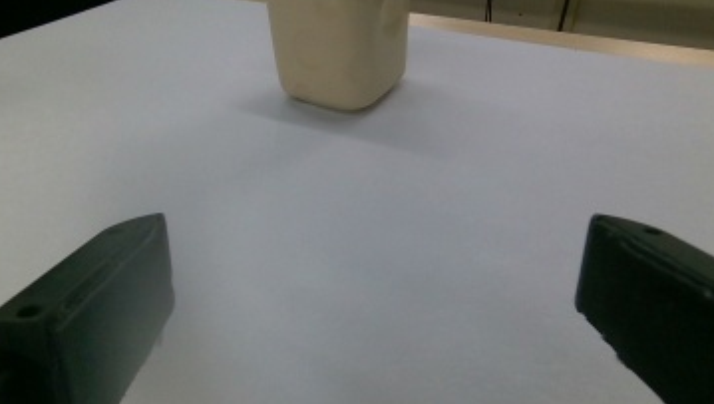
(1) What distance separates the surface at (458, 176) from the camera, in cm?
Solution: Roughly 25.4 cm
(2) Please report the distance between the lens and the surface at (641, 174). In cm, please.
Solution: Roughly 24.9 cm
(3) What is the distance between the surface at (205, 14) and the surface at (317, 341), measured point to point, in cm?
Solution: Roughly 47.0 cm
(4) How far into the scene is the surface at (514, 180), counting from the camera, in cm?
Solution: Roughly 24.9 cm
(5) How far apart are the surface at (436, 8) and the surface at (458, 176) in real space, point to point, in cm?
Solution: Roughly 141.2 cm
